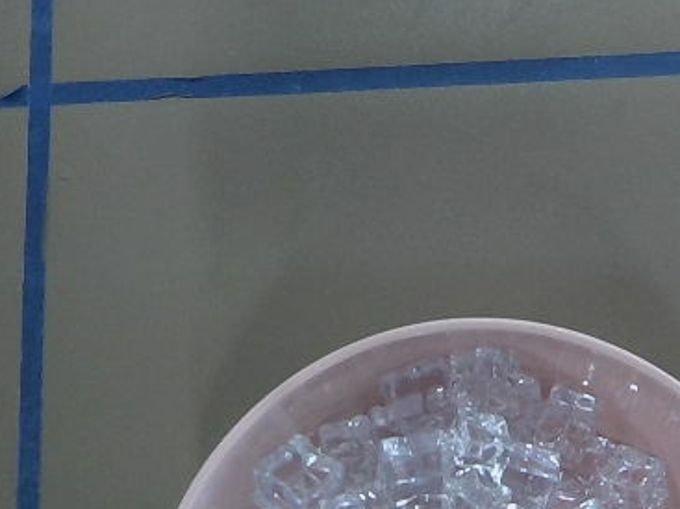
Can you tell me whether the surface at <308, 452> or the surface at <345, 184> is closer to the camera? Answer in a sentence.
The closer one is the surface at <308, 452>.
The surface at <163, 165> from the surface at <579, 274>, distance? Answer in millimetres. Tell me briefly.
184 millimeters or so.
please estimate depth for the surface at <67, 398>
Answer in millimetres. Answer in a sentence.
I'd estimate 380 millimeters.
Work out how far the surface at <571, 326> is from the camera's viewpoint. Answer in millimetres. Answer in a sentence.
It's about 348 millimeters away.
